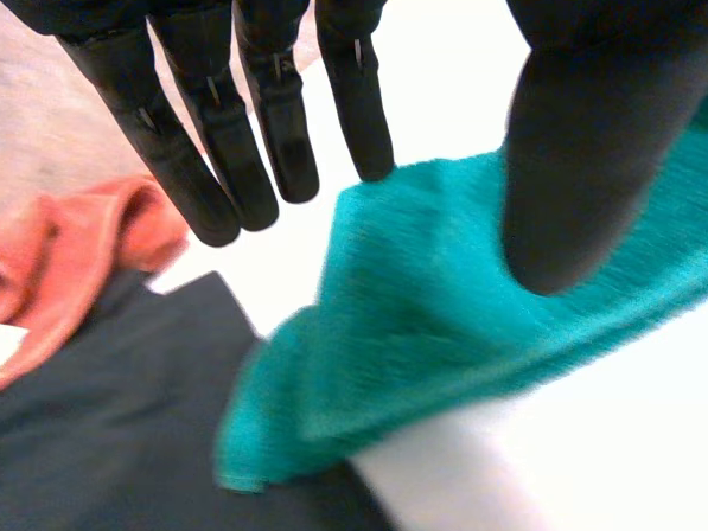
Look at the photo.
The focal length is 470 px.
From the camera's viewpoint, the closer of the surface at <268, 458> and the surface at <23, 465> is the surface at <268, 458>.
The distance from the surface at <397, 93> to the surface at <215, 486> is 36 centimeters.
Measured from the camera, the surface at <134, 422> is 24 centimeters away.
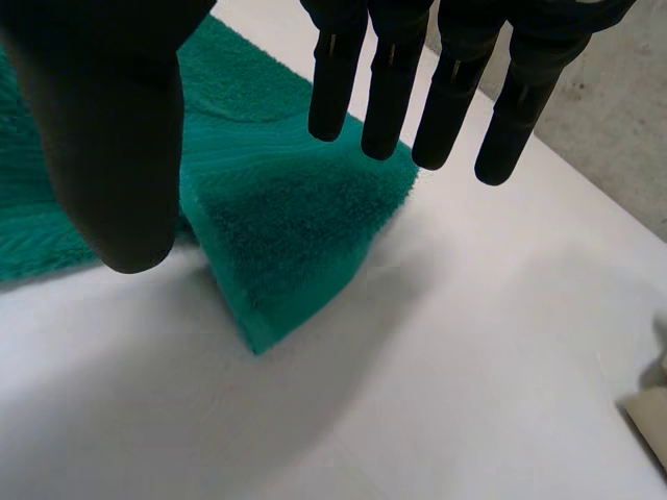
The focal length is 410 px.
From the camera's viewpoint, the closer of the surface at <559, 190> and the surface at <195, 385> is the surface at <195, 385>.
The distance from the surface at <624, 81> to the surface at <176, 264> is 56 centimeters.
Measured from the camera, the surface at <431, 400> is 17 centimeters away.
